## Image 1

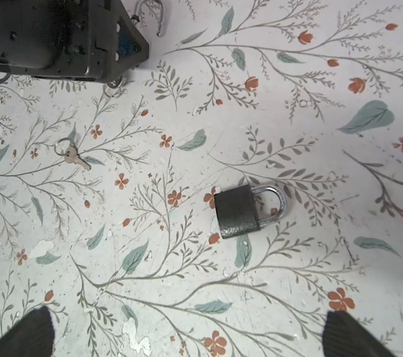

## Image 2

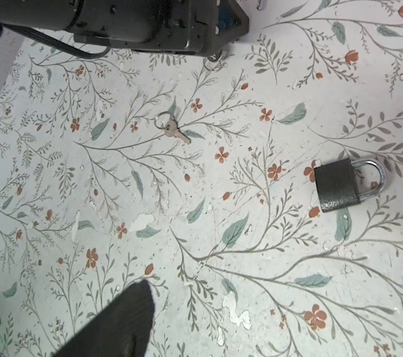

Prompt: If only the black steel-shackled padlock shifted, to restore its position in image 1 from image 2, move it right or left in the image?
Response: Left.

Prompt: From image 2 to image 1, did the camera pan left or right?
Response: Right.

